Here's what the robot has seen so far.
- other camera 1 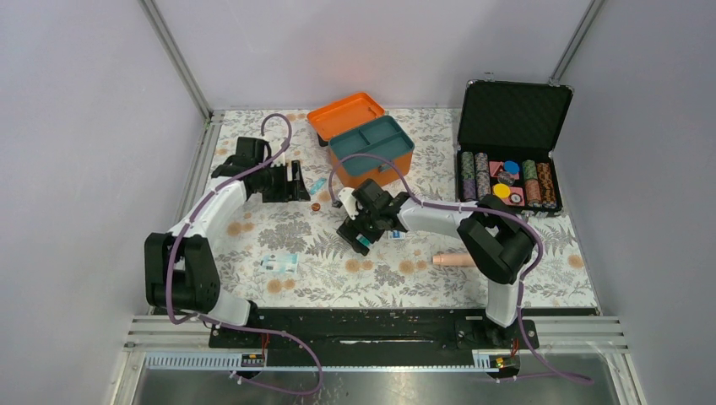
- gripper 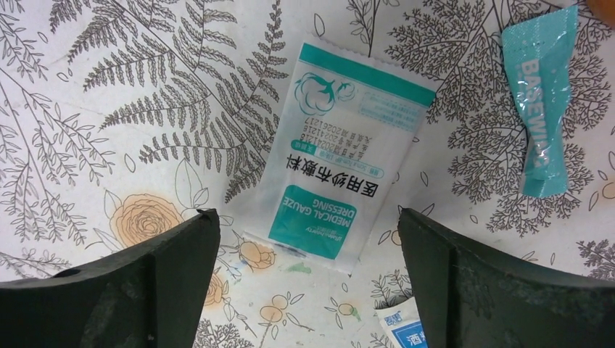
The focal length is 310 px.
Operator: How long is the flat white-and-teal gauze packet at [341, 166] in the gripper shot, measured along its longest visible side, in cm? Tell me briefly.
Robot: That's around 10.2 centimeters.
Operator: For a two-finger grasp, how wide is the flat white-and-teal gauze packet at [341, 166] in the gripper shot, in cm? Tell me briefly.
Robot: I'd put it at 5.9 centimeters.
